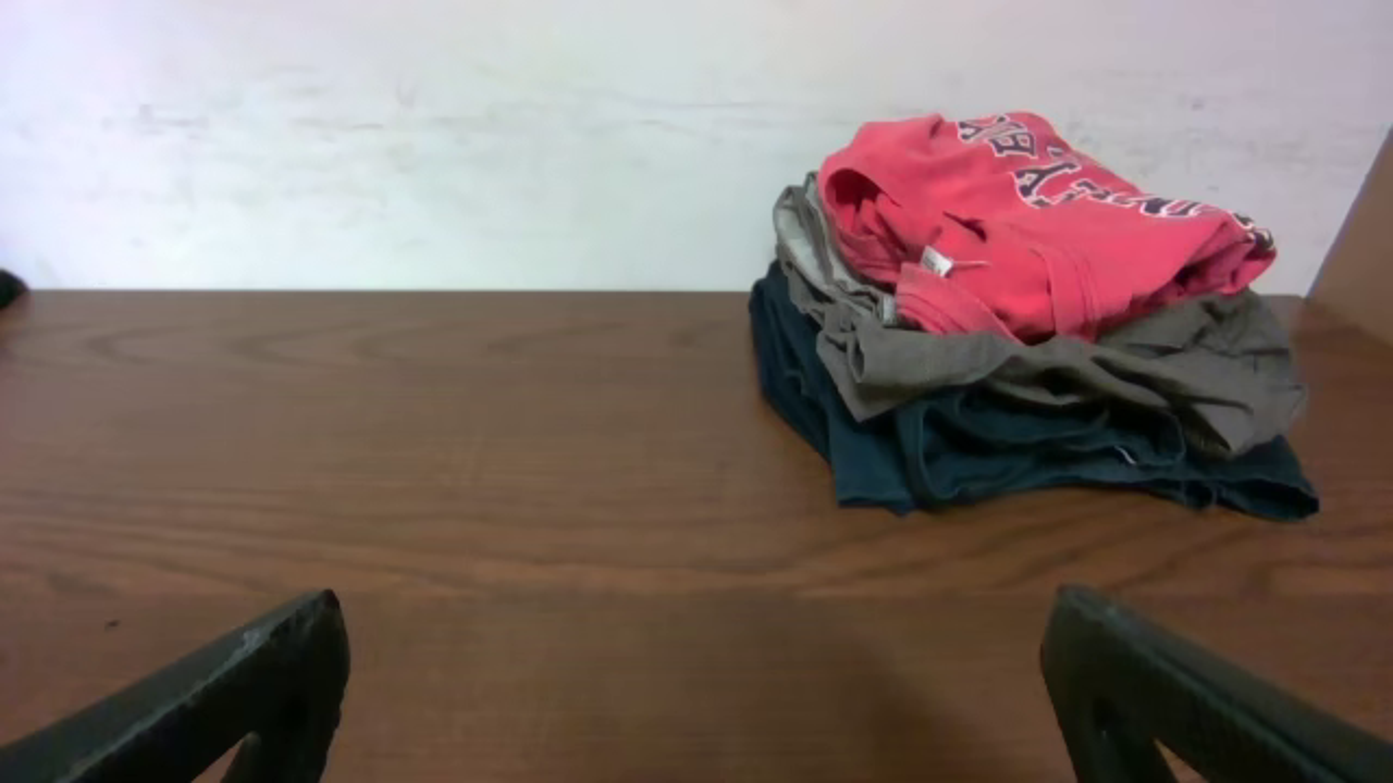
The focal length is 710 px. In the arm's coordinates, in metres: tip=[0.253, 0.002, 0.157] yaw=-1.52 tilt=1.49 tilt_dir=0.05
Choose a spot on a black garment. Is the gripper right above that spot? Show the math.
Black garment: pixel (965, 446)
Going straight down, the gripper lands: below the picture
Offset right in the picture ≈ 0.135 m
Offset up in the picture ≈ 0.232 m
Picture right, in the arm's axes = (cos(yaw), sin(yaw)) = (cos(-1.52), sin(-1.52)) = (0.051, -0.999)
Picture up, in the arm's axes = (-sin(yaw), cos(yaw)) = (0.999, 0.051)
Move = offset right · picture right + offset up · picture up = 0.135 · (0.051, -0.999) + 0.232 · (0.999, 0.051) = (0.239, -0.123) m
New position = tip + move = (0.253, 0.002) + (0.239, -0.123) = (0.492, -0.121) m
Distance to move = √(0.239² + (-0.123)²) = 0.269 m
Lined up (within 0.02 m)? 0.269 ≥ 0.02, so no
